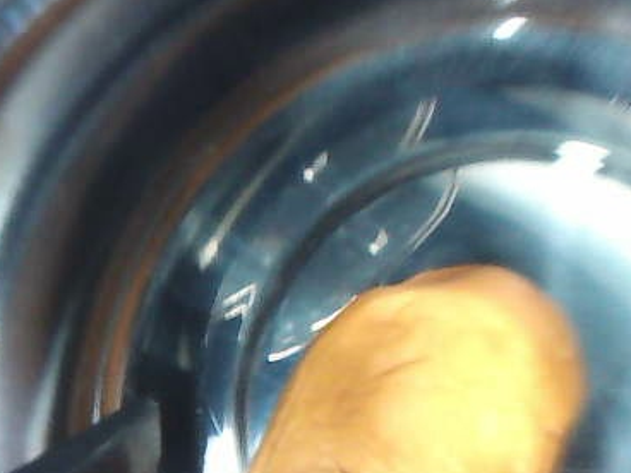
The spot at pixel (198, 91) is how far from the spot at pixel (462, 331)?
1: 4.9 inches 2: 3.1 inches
2

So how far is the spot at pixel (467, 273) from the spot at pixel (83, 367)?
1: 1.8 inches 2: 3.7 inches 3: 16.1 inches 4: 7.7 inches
2

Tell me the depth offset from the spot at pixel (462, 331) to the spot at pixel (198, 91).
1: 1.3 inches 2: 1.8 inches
2

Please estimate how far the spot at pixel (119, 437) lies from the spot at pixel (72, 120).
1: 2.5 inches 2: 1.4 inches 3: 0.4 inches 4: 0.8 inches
1

